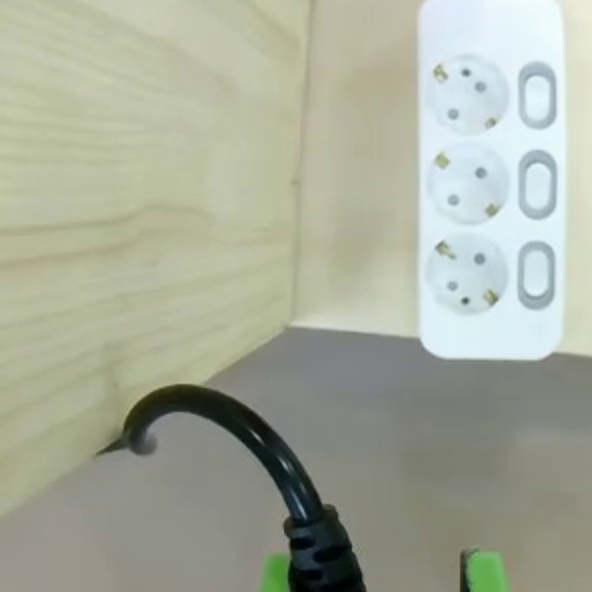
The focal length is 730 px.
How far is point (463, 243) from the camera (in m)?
0.329
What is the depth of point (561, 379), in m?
0.430
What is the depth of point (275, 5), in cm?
28.6
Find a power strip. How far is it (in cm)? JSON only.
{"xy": [491, 39], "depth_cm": 30.4}
